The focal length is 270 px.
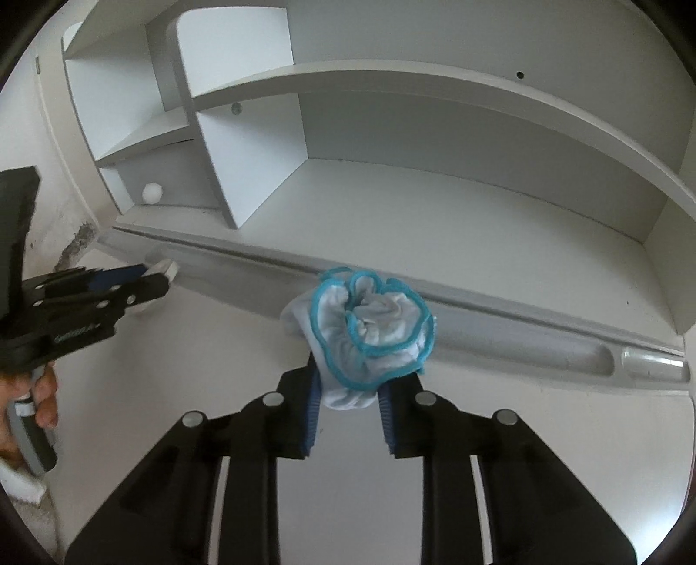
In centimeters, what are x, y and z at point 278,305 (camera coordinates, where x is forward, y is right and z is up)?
(16.7, -4.4, -1.2)

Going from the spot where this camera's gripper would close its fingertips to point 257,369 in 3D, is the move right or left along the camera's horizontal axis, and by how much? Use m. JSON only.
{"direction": "left", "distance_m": 0.052}

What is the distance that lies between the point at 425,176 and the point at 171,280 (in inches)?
10.11

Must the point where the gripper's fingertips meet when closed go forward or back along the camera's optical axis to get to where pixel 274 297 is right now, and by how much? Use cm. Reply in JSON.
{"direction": "forward", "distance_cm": 4.2}

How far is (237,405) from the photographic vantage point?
12.7cm

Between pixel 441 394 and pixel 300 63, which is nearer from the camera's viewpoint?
pixel 441 394

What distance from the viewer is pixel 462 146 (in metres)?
0.228

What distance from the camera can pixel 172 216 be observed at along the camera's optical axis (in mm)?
252

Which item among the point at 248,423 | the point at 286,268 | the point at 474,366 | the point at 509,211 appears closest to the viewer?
the point at 248,423

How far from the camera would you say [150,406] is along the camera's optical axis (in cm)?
12.4

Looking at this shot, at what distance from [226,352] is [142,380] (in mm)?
72

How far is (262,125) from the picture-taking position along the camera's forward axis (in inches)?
8.03

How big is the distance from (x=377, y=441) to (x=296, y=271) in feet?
0.395

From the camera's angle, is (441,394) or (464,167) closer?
(441,394)

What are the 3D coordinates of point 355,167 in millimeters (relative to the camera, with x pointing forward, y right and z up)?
(277, 8, 131)

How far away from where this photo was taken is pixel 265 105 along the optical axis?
19.7cm

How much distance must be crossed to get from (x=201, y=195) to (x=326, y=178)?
12.9 cm

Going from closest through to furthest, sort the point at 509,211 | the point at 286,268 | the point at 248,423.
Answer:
1. the point at 248,423
2. the point at 286,268
3. the point at 509,211

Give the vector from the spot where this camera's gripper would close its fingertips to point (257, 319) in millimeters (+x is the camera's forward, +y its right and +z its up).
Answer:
(33, -57, 16)

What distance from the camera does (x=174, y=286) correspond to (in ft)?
0.611

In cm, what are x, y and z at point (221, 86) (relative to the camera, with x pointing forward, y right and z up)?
(12.9, -8.5, 13.6)

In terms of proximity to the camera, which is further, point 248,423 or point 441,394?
point 441,394

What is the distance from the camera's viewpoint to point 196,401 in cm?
12.8

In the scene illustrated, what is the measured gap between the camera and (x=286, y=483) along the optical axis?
101mm

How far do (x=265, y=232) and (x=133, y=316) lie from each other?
0.449ft

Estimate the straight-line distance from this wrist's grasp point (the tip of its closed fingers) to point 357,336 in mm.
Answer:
34

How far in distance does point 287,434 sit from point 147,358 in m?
0.148
